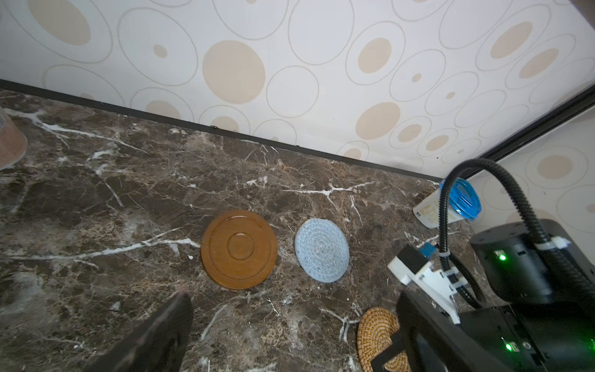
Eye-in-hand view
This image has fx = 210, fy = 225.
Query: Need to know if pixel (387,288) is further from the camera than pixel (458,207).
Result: no
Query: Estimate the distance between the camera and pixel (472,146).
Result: 0.624 m
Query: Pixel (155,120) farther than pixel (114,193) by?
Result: 0.085 m
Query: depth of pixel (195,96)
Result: 0.384 m
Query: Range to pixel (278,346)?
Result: 0.266 m
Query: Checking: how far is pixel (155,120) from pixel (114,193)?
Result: 0.144 m
